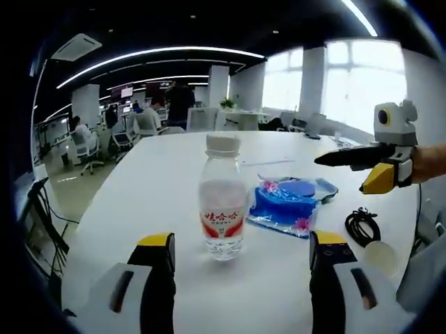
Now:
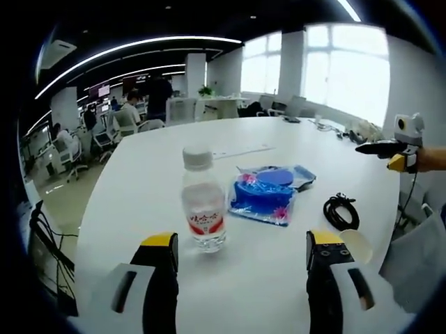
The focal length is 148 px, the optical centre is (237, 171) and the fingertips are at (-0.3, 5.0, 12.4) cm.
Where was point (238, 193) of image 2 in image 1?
[258, 199]
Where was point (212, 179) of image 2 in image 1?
[234, 174]
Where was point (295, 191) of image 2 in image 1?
[318, 202]
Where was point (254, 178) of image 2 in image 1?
[275, 187]
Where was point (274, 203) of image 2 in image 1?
[296, 213]
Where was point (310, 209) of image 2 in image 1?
[332, 223]
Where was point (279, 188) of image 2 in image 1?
[302, 199]
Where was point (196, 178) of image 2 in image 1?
[216, 172]
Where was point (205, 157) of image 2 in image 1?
[231, 143]
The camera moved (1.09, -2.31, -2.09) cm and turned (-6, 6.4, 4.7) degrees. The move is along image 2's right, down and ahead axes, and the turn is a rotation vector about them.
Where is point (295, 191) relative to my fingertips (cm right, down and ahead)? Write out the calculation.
In image 1: (318, 202)
Lens distortion: too large to triangulate
Depth ≈ 29.3 cm
Right of the camera ≈ 12.1 cm
Down from the camera ≈ 4.2 cm
From the fingertips = (right, down, depth) - fingertips = (12.1, 4.2, 29.3) - (-0.3, 5.0, 12.4) = (12.4, -0.8, 16.9) cm
Would the fingertips close on that exact spot? no
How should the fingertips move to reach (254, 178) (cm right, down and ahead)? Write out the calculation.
In image 1: (275, 187)
Lens distortion: small
With the camera's turn undone = (275, 187) rotated by (6, -6.4, -4.7) degrees = (258, 169)
Disparity in y = 169 - 178 = -9 px, too small to triangulate
Depth ≈ 35.9 cm
Right of the camera = (x - centre x) · depth / focal length = (254 - 237) · 35.9 / 148 = 4.1 cm
Down from the camera = (y - centre y) · depth / focal length = (178 - 171) · 35.9 / 148 = 1.7 cm
From the fingertips = (right, down, depth) - fingertips = (4.1, 1.7, 35.9) - (-0.3, 5.0, 12.4) = (4.4, -3.3, 23.5) cm
Would the fingertips close on that exact spot? no
